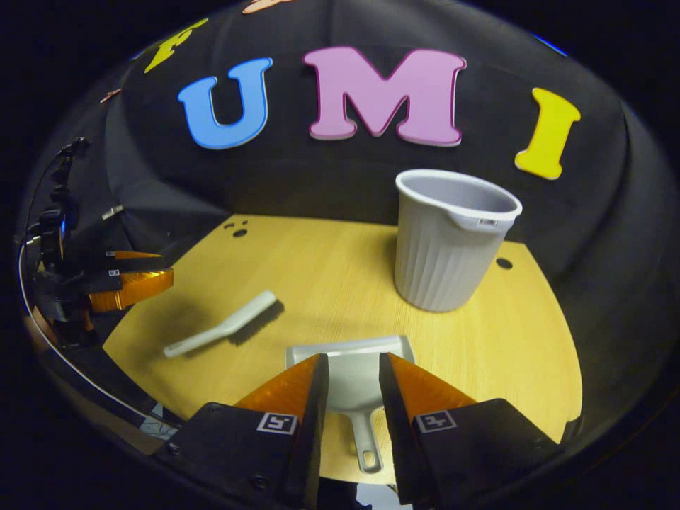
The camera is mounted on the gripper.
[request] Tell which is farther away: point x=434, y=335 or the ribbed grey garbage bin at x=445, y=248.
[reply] It's point x=434, y=335.
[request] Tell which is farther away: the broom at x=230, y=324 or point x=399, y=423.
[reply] It's the broom at x=230, y=324.
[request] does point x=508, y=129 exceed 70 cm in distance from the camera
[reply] no
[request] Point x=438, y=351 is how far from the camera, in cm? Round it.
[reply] The camera is 36 cm from point x=438, y=351.
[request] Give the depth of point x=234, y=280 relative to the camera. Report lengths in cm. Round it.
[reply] About 55 cm.
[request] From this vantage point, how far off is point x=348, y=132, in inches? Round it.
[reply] Looks like 18 in.
